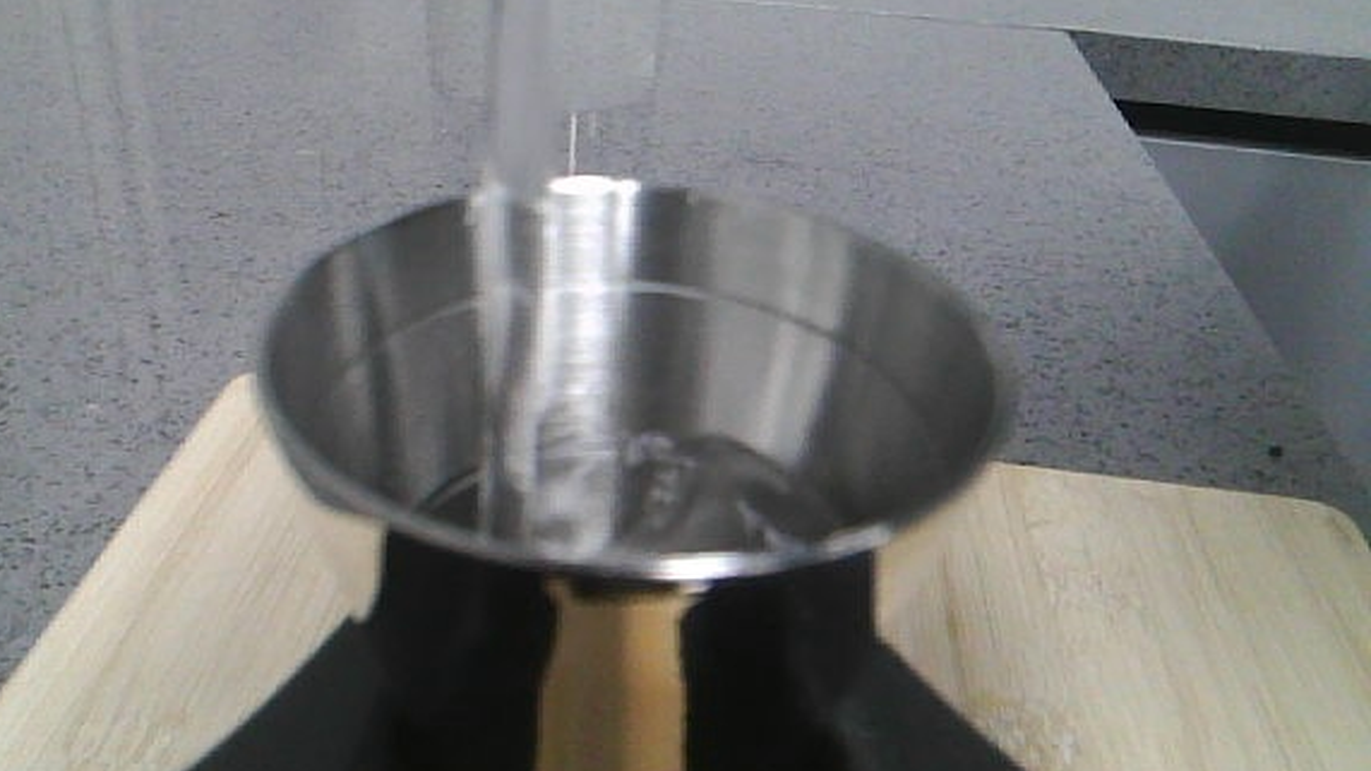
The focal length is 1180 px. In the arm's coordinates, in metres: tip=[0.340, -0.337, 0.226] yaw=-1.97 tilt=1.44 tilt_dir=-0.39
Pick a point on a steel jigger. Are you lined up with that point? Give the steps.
Steel jigger: at (639, 380)
Going straight down, the gripper lands at: (599, 610)
Gap right in the picture ≈ 0.002 m
Gap up in the picture ≈ -0.006 m (as if seen from straight overhead; perspective puts the point's pixel above the landing spot)
Picture right, in the arm's axes = (cos(yaw), sin(yaw)) = (cos(-1.97), sin(-1.97)) = (-0.389, -0.921)
Picture up, in the arm's axes = (-sin(yaw), cos(yaw)) = (0.921, -0.389)
Move = gap right * picture right + gap up * picture up = 0.002 * (-0.389, -0.921) + (-0.006) * (0.921, -0.389) = (-0.006, 0.000) m
New position = tip + move = (0.340, -0.337) + (-0.006, 0.000) = (0.334, -0.337) m
Distance to move = sqrt((-0.006)^2 + 0.000^2) = 0.006 m
Lined up (within 0.02 m)? 0.006 < 0.02, so yes
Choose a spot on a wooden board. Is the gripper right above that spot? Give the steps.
Wooden board: at (1132, 637)
Going straight down, the gripper lands at: (599, 610)
Gap right in the picture ≈ 0.112 m
Gap up in the picture ≈ 0.095 m (as if seen from straight overhead; perspective puts the point's pixel below the landing spot)
Picture right, in the arm's axes = (cos(yaw), sin(yaw)) = (cos(-1.97), sin(-1.97)) = (-0.389, -0.921)
Picture up, in the arm's axes = (-sin(yaw), cos(yaw)) = (0.921, -0.389)
Move = gap right * picture right + gap up * picture up = 0.112 * (-0.389, -0.921) + 0.095 * (0.921, -0.389) = (0.044, -0.140) m
New position = tip + move = (0.340, -0.337) + (0.044, -0.140) = (0.384, -0.477) m
Distance to move = sqrt(0.044^2 + (-0.140)^2) = 0.147 m
Lined up (within 0.02 m)? 0.147 >= 0.02, so no
